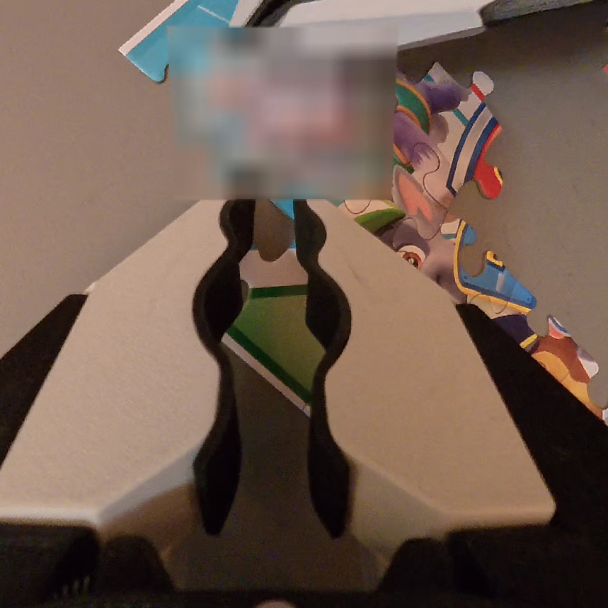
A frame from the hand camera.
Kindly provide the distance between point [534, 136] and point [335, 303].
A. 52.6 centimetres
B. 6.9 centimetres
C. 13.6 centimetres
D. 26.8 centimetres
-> C. 13.6 centimetres
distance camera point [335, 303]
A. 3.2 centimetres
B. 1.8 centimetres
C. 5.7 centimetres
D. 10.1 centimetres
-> D. 10.1 centimetres
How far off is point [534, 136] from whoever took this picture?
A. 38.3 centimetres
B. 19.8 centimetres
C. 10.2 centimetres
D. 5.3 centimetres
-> B. 19.8 centimetres
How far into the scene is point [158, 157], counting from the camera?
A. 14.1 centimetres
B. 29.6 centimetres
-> A. 14.1 centimetres
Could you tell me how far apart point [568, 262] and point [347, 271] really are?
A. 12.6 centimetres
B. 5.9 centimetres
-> A. 12.6 centimetres
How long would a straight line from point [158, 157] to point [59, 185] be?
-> 2.5 centimetres.
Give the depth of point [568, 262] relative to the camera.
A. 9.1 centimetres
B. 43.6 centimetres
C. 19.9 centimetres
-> C. 19.9 centimetres
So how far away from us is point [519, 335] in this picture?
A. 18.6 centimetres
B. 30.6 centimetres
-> A. 18.6 centimetres
